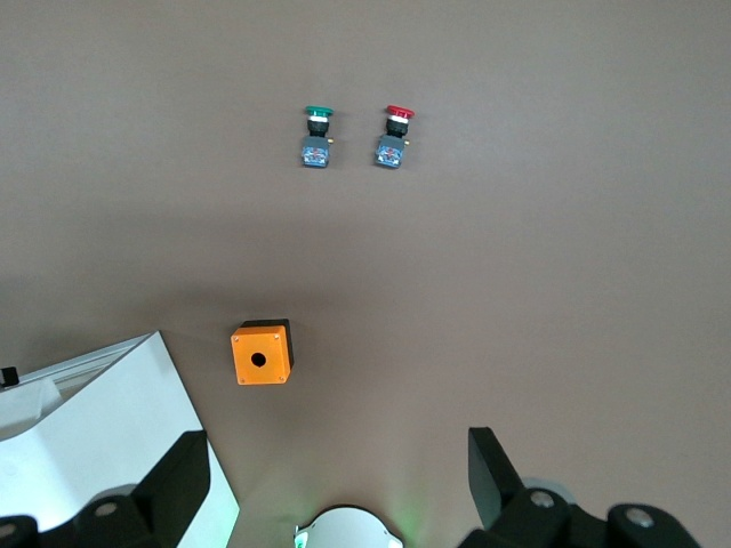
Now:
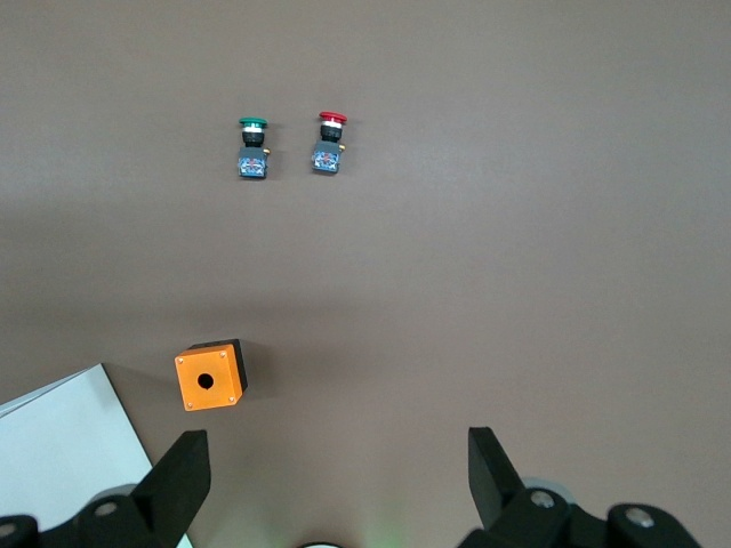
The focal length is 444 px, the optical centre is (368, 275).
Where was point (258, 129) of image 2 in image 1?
[324, 119]
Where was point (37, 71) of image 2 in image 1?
[107, 42]
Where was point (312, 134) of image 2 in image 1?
[377, 125]
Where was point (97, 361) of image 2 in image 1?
[156, 328]
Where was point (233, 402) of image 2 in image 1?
[283, 380]
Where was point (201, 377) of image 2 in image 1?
[255, 355]
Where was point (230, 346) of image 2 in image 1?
[282, 328]
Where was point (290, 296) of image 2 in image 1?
[342, 283]
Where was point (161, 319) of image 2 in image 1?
[217, 294]
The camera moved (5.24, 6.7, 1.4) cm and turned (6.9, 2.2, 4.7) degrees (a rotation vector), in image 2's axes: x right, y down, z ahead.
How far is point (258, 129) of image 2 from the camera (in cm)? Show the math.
In image 1: (324, 119)
Lens distortion: small
Without the rotation = (324, 119) rotated by (-6.9, -2.2, -4.7) degrees = (298, 181)
Parallax in y = 181 - 129 = 52 px
Pixels from centre = 181 - 275 = -94 px
Depth = (focal length * move down - pixels from centre * move ahead) / parallax = (444 * 6.7 - (-94) * 1.4) / 52 = (2974.8 - (-131.6)) / 52 = 3106.4 / 52 = 59.7 cm
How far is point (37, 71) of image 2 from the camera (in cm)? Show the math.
In image 1: (107, 42)
Lens distortion: small
Without the rotation = (107, 42) rotated by (-6.9, -2.2, -4.7) degrees = (82, 124)
Parallax in y = 124 - 71 = 53 px
Pixels from centre = 124 - 275 = -151 px
Depth = (focal length * move down - pixels from centre * move ahead) / parallax = (444 * 6.7 - (-151) * 1.4) / 53 = (2974.8 - (-211.4)) / 53 = 3186.2 / 53 = 60.1 cm
